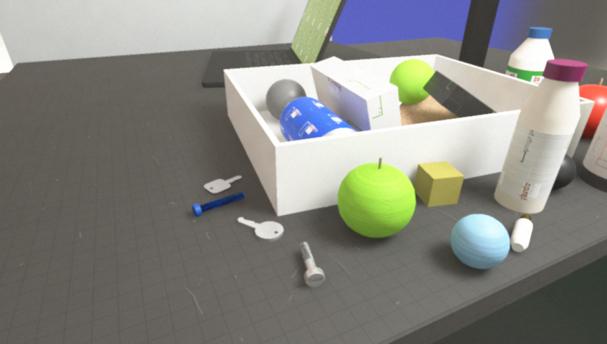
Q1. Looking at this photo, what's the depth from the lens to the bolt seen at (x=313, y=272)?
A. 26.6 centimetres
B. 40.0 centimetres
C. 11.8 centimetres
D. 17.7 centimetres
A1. A. 26.6 centimetres

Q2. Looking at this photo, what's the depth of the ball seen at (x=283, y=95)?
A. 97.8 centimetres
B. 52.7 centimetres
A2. B. 52.7 centimetres

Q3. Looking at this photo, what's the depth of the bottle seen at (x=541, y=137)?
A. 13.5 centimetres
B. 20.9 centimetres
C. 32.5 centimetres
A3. C. 32.5 centimetres

